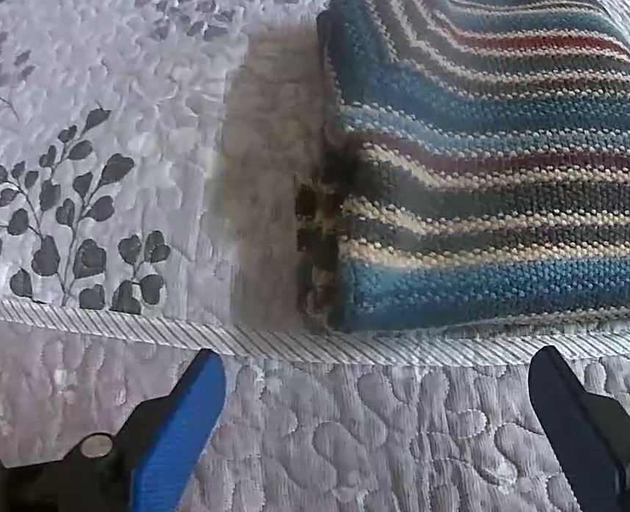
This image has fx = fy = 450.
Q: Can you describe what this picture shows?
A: A striped knitted item in blue, cream, grey and dark red lies on a pale quilted cover with a leaf print, with two gripper fingers in the foreground.
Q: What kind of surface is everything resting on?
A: It's a pale grey quilted cover with a dark leaf pattern and a striped trim.
Q: How far is the grey quilt @ (82, 96) from where the picture was taken? Give it in centimetres. Roughly is fine. Leave out the unit.
A: 35
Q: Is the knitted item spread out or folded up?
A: It looks folded up into a neat stack.
